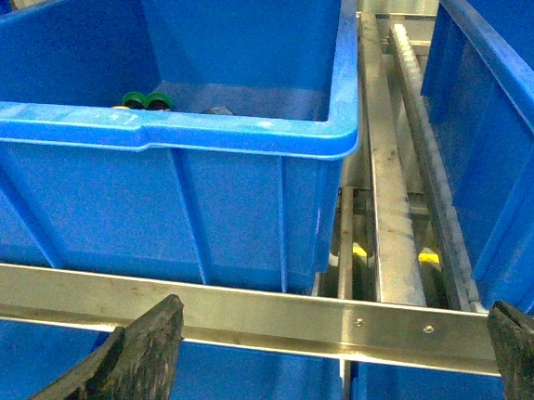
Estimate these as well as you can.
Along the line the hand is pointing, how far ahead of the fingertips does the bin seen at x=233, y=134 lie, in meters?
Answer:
~0.121 meters
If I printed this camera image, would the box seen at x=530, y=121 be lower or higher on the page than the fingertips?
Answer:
Higher
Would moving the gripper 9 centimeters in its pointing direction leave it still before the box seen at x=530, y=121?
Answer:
Yep
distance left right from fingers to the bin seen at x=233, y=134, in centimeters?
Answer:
Left by 4.3 centimeters
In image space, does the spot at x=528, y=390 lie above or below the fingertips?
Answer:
Below
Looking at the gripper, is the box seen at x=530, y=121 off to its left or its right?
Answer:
Right
